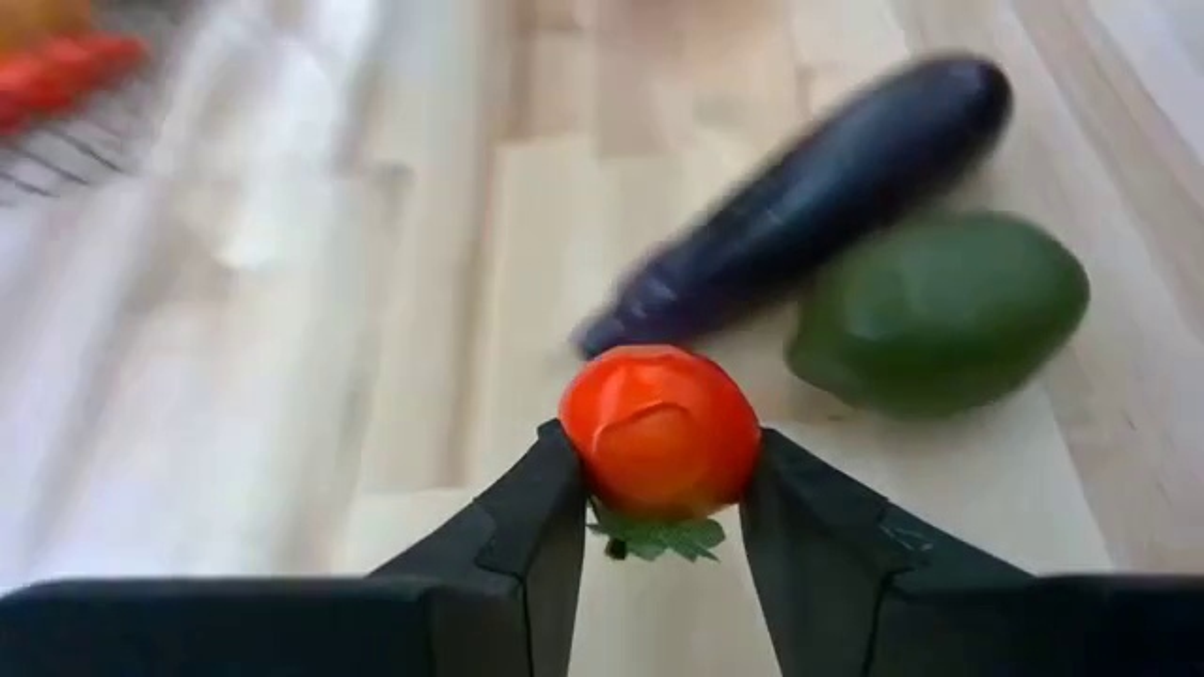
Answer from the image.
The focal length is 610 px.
In real life, the one that is shorter in length out of the red tomato near (659,416) and the green fruit near (947,307) is the red tomato.
Horizontal move in the image needed to bring the green fruit near (947,307) to the red tomato near (659,416): left.
direction to move the red tomato near (659,416) to reach the eggplant, left or right: right
Camera depth of the green fruit near (947,307) relative to the red tomato near (659,416): farther.
